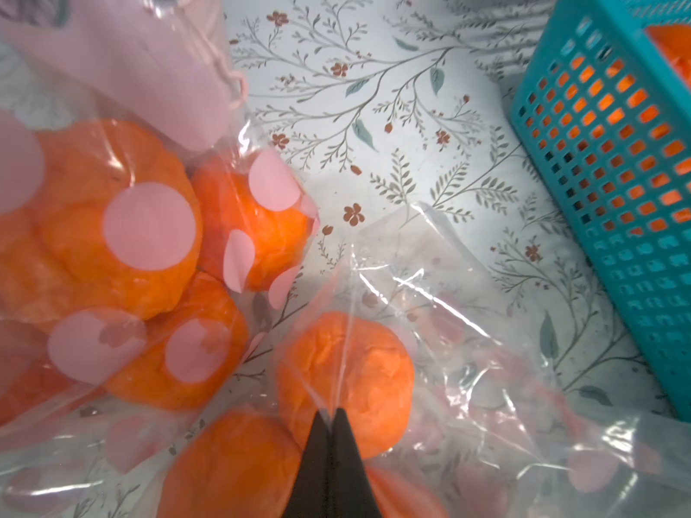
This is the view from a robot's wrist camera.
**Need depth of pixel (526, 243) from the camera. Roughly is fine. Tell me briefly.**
Pixel (526, 243) sits 24 centimeters from the camera.

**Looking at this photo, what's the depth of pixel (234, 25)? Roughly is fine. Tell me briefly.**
Pixel (234, 25) lies at roughly 25 centimeters from the camera.

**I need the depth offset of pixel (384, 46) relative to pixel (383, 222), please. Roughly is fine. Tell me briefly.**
With pixel (383, 222) set to zero depth, pixel (384, 46) sits at 6 centimeters.

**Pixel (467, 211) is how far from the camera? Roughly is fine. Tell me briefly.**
The camera is separated from pixel (467, 211) by 24 centimeters.

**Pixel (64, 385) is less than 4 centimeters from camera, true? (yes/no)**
no

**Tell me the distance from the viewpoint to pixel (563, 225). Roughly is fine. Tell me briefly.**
The range from the camera to pixel (563, 225) is 25 centimeters.

